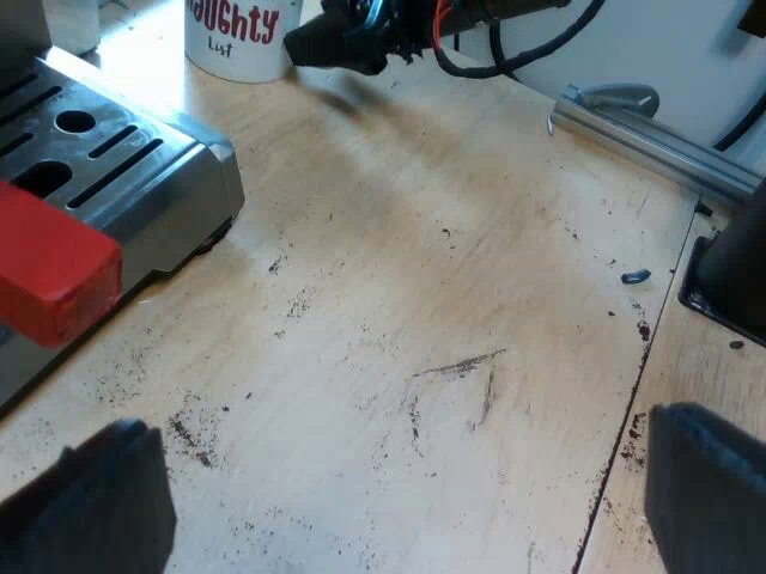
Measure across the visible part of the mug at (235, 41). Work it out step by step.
Actual size ≈ 6.9 cm
Edge pixels: (184, 41), (283, 41)
Apparent size = 283 - 184 = 99 px
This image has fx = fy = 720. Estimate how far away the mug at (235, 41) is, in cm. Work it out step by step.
Depth = focal length × actual size / apparent size = 720 × 6.9 / 99 = 50.2 cm
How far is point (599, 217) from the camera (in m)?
0.523
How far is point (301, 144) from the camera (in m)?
0.492
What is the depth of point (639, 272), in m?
0.488
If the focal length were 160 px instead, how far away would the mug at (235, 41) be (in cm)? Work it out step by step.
Depth = focal length × actual size / apparent size = 160 × 6.9 / 99 = 11.2 cm
